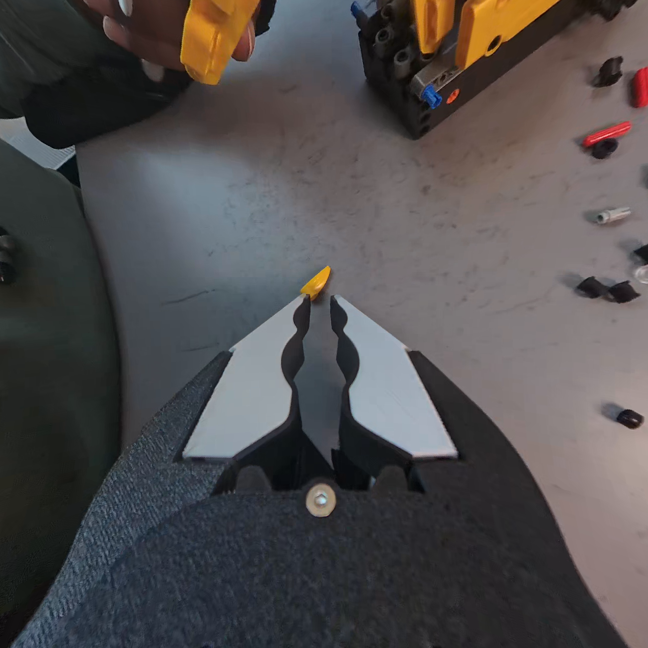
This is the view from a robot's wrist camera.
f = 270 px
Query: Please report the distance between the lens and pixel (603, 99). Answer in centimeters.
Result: The photo places pixel (603, 99) at a depth of 12.7 centimetres.
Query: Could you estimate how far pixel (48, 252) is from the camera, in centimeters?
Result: The depth of pixel (48, 252) is 19.0 centimetres.
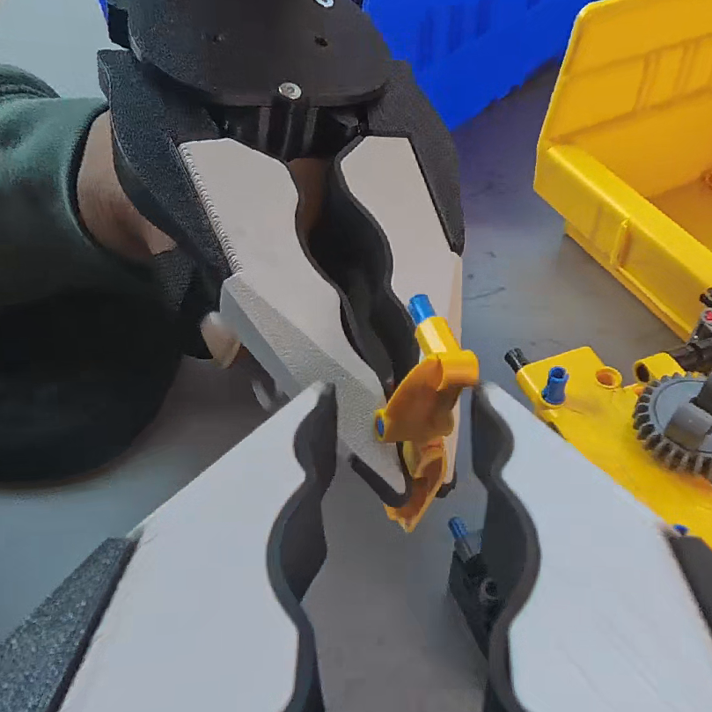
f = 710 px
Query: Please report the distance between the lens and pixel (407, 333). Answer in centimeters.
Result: The photo places pixel (407, 333) at a depth of 17.3 centimetres.
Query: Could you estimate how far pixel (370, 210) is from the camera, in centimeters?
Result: The depth of pixel (370, 210) is 19.2 centimetres.
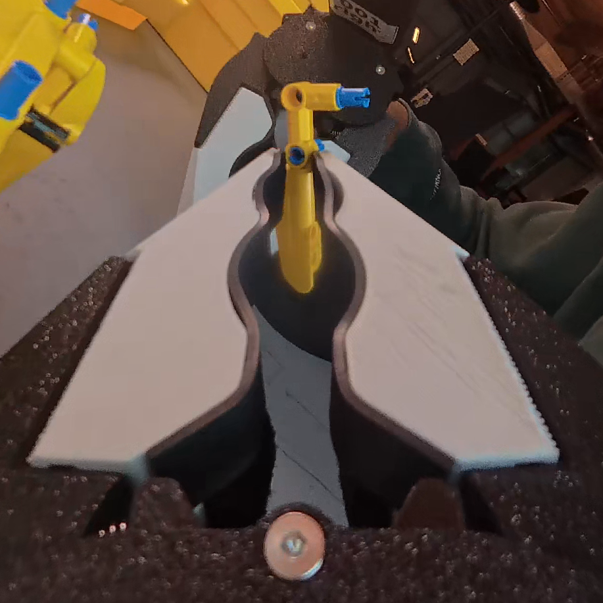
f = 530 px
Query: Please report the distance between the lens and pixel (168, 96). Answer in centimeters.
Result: The photo places pixel (168, 96) at a depth of 39.6 centimetres.
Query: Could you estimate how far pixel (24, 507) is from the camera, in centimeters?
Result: The depth of pixel (24, 507) is 6.4 centimetres.
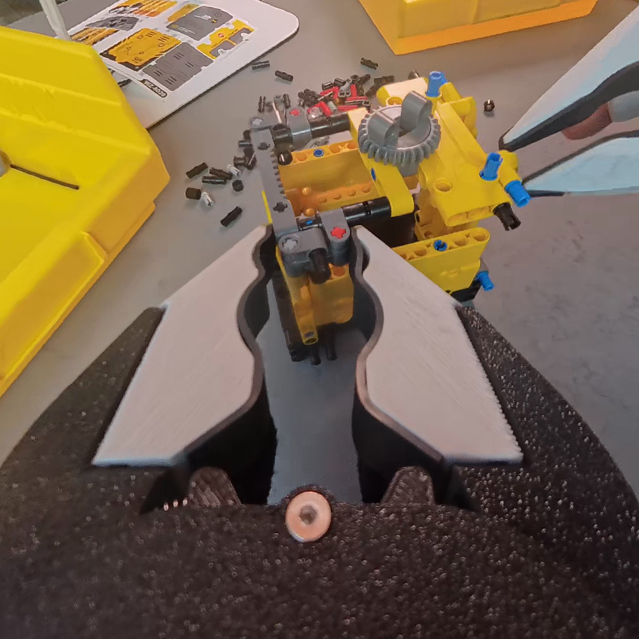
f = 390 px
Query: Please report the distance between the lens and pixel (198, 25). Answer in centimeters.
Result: The photo places pixel (198, 25) at a depth of 33.1 centimetres.
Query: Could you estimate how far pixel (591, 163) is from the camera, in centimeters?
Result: The depth of pixel (591, 163) is 11.8 centimetres.
